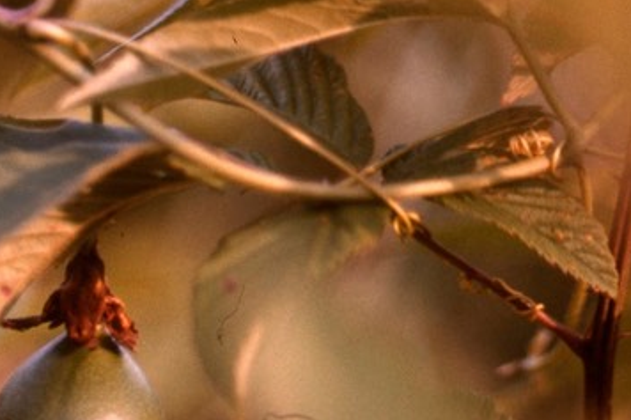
Q: Give me the width of the dried calyx located at (84, 303), please. No need to be exact.
A: 3 centimetres
Q: what depth is the slender twig located at (263, 176) at
No need to be exact.
A: 44 centimetres
Q: Report the point-to-point distance between the dried calyx located at (84, 303) and the slender twig located at (263, 176). No need to be exact.
A: 7 centimetres
